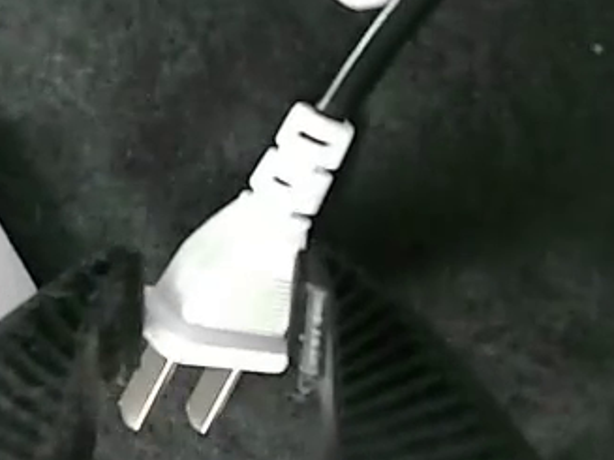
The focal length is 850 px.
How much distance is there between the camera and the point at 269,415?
137 millimetres

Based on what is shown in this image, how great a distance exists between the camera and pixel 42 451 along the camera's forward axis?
0.298 feet

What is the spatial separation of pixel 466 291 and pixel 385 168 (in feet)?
0.066

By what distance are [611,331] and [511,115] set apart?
32 mm

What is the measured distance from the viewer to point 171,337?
0.389ft

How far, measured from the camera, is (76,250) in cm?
13.2

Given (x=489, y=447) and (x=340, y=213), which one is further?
(x=340, y=213)

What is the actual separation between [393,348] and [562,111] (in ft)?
0.113

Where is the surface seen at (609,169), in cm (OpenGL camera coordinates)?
(3.5, 0.7, -10.6)

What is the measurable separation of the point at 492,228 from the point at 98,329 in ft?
0.172

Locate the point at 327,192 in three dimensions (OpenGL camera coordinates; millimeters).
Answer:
(3, 5, -116)

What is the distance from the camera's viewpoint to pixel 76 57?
11.6 centimetres

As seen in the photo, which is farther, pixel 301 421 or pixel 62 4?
pixel 301 421

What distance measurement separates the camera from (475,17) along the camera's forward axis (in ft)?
0.332

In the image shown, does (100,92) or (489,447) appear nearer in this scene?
(489,447)

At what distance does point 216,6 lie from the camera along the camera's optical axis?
108 millimetres

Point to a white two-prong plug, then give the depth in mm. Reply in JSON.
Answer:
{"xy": [228, 278], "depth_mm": 118}

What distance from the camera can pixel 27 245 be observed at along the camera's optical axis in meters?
0.134
